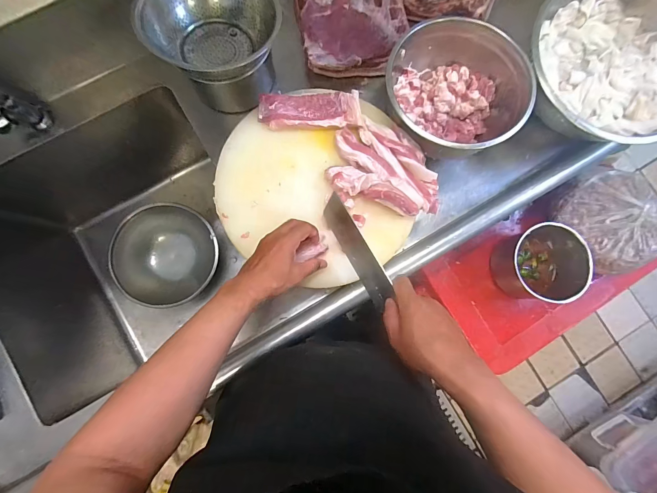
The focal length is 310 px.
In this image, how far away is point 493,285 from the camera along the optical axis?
2.821 ft

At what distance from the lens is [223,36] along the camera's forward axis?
57.7cm

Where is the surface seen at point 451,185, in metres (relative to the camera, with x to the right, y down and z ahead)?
(0.258, -0.128, 0.653)

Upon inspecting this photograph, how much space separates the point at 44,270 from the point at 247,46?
0.65 meters

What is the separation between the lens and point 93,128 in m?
0.73

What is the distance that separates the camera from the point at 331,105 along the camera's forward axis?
549 mm

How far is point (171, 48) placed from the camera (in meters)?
0.54

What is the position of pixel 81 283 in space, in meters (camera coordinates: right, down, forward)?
(-0.654, 0.099, 0.825)

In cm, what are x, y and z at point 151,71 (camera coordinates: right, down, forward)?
(-36.0, -35.7, 63.3)

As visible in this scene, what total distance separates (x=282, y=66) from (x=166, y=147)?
1.375 ft

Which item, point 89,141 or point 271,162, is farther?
point 89,141

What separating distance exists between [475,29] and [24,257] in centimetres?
98.4

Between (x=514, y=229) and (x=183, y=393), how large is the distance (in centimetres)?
90.5

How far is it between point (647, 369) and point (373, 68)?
1.72 metres

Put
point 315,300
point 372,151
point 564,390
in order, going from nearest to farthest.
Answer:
point 372,151
point 315,300
point 564,390

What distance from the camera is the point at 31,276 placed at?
663mm

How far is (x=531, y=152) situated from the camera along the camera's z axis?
65.7cm

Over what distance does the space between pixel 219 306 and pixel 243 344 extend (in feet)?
0.68

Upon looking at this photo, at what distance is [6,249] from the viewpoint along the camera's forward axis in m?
0.62

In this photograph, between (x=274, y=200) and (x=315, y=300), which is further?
(x=315, y=300)

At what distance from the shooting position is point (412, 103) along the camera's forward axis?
62.1 cm

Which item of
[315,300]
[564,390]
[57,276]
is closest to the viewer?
[315,300]

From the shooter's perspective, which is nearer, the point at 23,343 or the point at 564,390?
the point at 23,343
